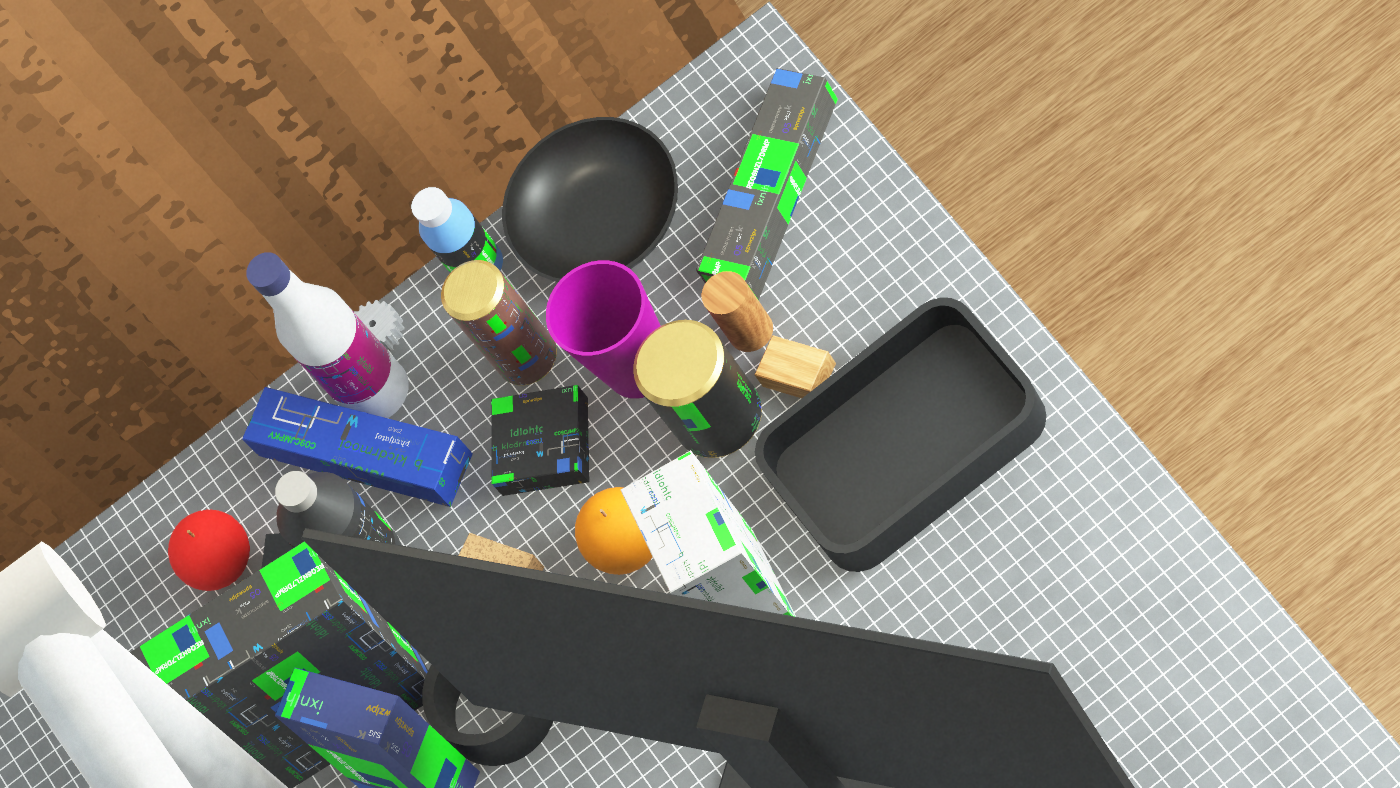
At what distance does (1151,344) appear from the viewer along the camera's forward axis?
157.09 inches

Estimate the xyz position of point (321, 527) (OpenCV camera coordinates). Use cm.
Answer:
(-29.7, 10.5, 317.2)

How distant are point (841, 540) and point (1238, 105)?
3.579 ft

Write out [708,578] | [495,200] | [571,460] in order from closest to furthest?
[708,578] → [571,460] → [495,200]

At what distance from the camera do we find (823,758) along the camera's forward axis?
9.512 ft

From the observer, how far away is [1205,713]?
9.860 ft

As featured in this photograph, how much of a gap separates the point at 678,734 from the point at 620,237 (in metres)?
0.534

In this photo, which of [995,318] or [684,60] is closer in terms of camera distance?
[995,318]

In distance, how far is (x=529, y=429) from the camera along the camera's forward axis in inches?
128.12

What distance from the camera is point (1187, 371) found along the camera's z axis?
3966 millimetres

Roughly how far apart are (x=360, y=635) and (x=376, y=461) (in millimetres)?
231

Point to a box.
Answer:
[264,649]

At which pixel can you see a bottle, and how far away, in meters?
(330, 340), 3.211 meters

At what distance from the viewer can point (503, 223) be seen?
131.14 inches

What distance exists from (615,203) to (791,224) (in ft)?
0.512

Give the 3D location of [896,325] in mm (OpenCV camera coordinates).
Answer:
(154, -54, 3176)

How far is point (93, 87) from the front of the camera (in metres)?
3.423

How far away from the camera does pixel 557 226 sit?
11.001ft

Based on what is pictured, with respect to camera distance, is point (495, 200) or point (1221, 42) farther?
point (1221, 42)
